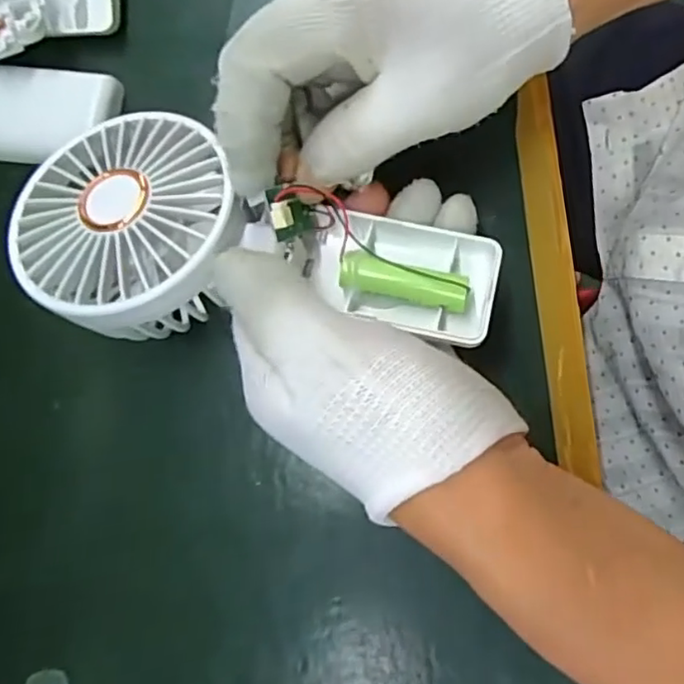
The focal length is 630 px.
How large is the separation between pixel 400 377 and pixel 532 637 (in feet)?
0.311

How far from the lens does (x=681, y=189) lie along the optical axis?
0.333 meters

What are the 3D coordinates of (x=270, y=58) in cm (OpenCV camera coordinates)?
(-2.2, -9.2, 20.1)

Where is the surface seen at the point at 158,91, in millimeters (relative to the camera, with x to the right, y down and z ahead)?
(-87, -123, 310)

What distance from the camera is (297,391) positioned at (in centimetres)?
19.7

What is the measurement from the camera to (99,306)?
9.12 inches

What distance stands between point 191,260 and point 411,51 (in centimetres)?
10.6

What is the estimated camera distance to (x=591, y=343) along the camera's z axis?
0.406 meters

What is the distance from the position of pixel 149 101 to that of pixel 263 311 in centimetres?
16.2

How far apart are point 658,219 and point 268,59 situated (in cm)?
23.0

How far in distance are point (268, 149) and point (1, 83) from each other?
157 millimetres

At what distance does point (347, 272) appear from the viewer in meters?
0.239

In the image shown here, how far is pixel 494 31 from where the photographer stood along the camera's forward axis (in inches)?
8.08

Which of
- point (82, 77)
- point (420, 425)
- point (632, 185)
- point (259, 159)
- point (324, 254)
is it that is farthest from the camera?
point (632, 185)

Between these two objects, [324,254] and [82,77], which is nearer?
[324,254]

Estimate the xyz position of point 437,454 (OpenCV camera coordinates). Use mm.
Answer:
(29, 32, 185)

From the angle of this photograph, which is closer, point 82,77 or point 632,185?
point 82,77

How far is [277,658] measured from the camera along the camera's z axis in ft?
0.871

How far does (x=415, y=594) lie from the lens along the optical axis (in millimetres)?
265

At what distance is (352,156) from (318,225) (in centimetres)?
3.4

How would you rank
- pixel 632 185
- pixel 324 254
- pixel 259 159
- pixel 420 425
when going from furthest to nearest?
pixel 632 185, pixel 324 254, pixel 259 159, pixel 420 425

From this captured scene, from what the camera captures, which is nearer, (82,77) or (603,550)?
(603,550)

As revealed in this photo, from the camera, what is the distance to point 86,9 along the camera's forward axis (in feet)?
0.980
